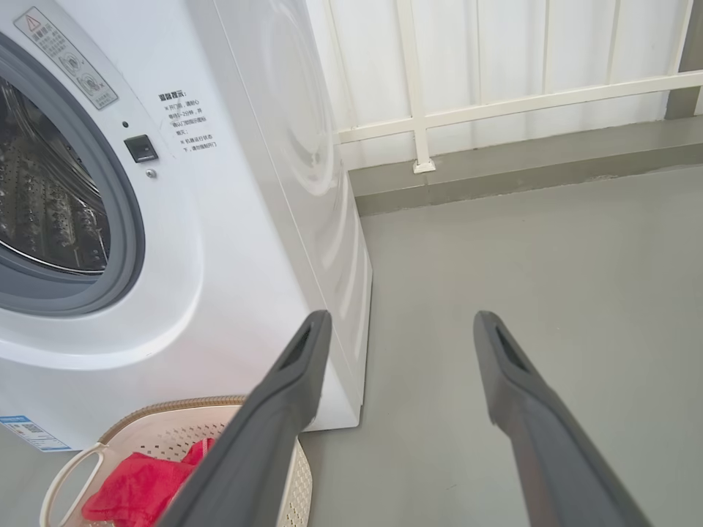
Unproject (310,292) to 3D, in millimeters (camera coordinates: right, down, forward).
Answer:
(-45, 32, 404)

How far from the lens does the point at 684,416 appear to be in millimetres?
417

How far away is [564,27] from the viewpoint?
0.896 m

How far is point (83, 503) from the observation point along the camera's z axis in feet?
1.452

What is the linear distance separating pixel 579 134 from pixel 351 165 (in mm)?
725

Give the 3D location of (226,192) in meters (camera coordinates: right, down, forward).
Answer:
(-0.106, -0.060, 0.321)

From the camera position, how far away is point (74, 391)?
0.516 meters

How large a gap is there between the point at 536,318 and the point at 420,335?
20.8 cm

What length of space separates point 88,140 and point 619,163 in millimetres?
1135

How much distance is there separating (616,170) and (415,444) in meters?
0.927

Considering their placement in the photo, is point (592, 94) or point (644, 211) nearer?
point (644, 211)

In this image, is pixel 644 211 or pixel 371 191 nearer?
pixel 644 211

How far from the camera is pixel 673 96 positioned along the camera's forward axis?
1.010 m

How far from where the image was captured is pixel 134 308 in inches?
17.28

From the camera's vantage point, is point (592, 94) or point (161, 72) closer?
point (161, 72)

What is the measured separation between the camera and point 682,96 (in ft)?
3.282

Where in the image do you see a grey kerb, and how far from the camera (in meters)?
[582, 157], 0.942 meters

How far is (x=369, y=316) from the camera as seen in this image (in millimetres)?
729
